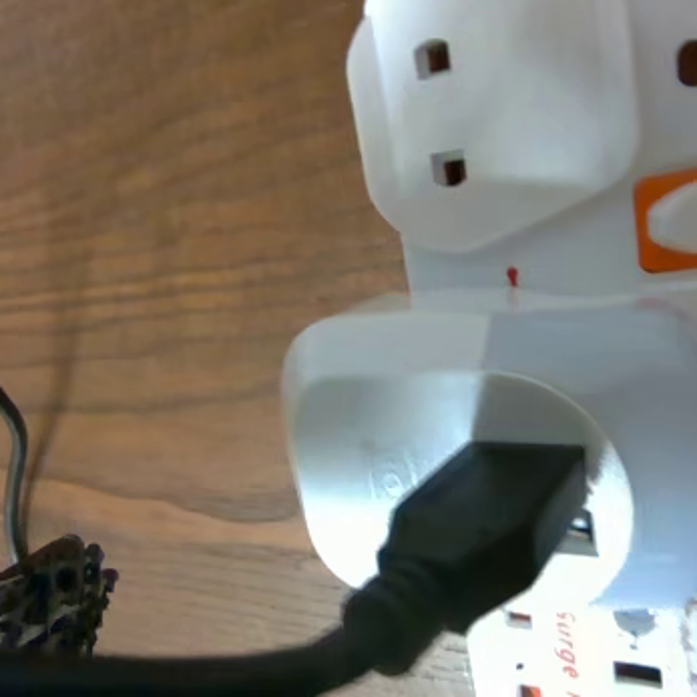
Q1. What's the planar correction from the current tool axis to the white adapter @ (x=571, y=97) (centimetres)?
A1. 2.7 cm right, then 6.2 cm up

Q2. What is the projected distance from the fingertips to the white adapter @ (x=571, y=97) along the approach direction (centimetres)?
A2. 3.5 cm

